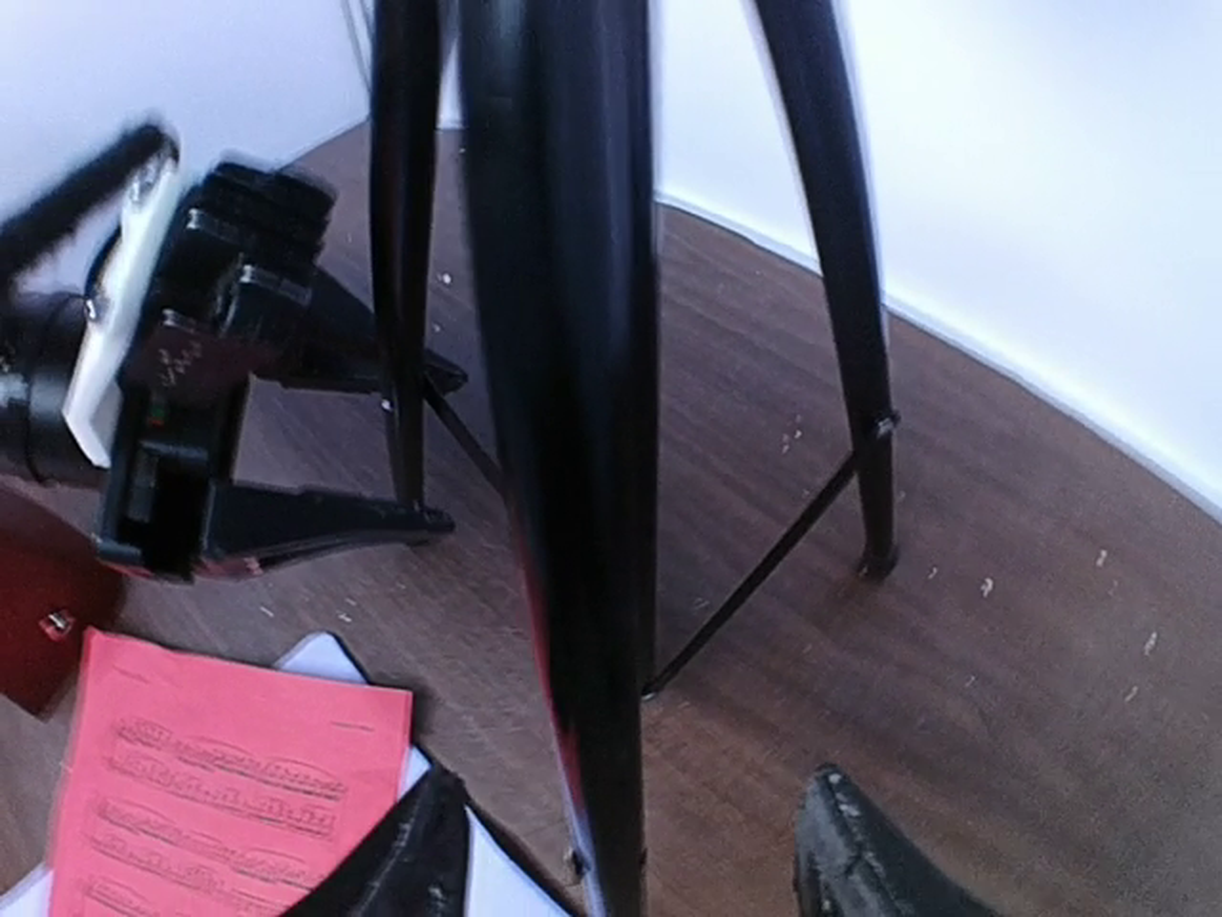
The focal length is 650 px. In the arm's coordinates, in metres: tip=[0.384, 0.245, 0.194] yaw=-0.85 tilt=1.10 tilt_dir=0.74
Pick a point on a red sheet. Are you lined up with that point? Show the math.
Red sheet: pixel (230, 784)
Spot straight below the gripper: (645, 863)
Offset right in the image ≈ -0.200 m
Offset up in the image ≈ 0.018 m
Image right, in the arm's axes = (cos(yaw), sin(yaw)) = (cos(-0.85), sin(-0.85)) = (0.660, -0.751)
Image up, in the arm's axes = (-sin(yaw), cos(yaw)) = (0.751, 0.660)
Move = offset right × image right + offset up × image up = -0.200 × (0.660, -0.751) + 0.018 × (0.751, 0.660) = (-0.118, 0.162) m
Goal = tip + move = (0.384, 0.245) + (-0.118, 0.162) = (0.266, 0.407) m
Distance to move = √((-0.118)² + 0.162²) = 0.200 m
Lined up (within 0.02 m)? 0.200 ≥ 0.02, so no
